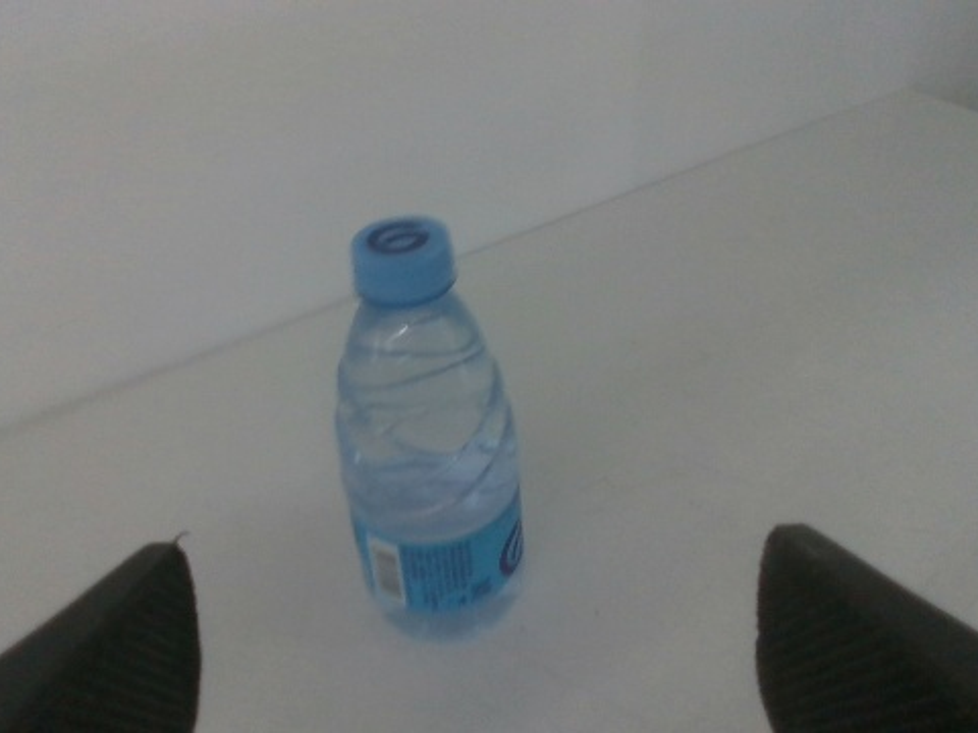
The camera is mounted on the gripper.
Estimate the bottle's real width, not how big it looks in the image. Tell me briefly.

I'd say 6.1 centimetres.

